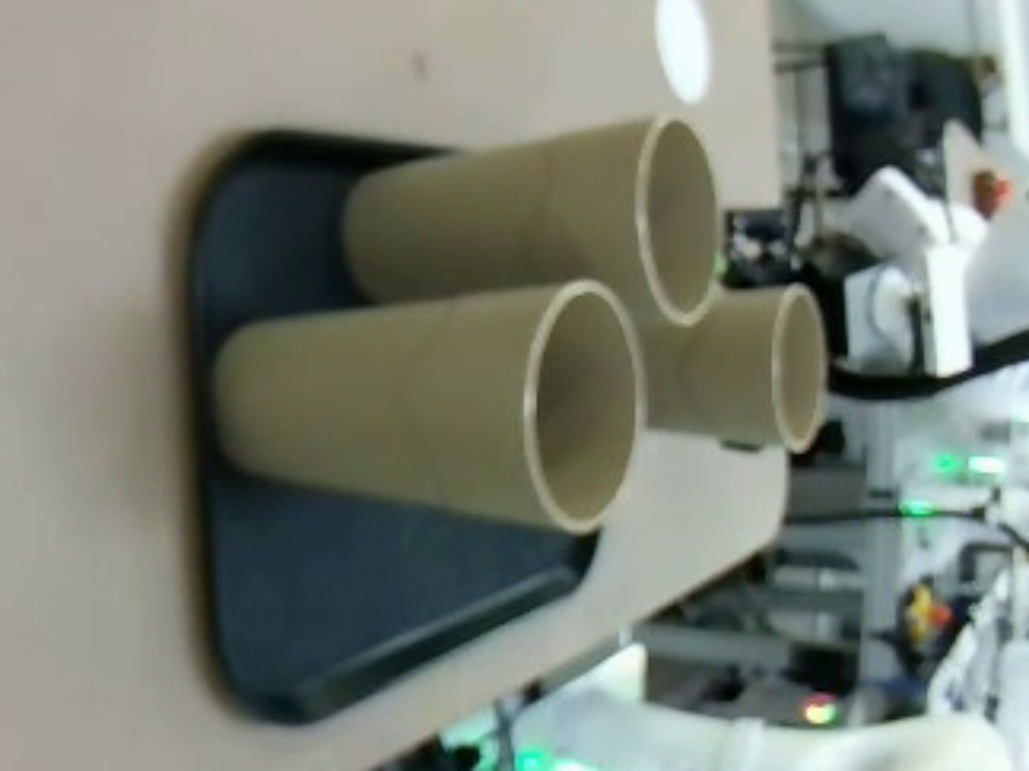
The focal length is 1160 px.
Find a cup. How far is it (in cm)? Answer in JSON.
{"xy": [490, 404], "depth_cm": 37.2}
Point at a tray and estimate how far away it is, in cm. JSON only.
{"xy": [335, 591], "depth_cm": 53.7}
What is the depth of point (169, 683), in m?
0.46
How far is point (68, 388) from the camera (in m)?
0.42
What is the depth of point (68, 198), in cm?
41.5
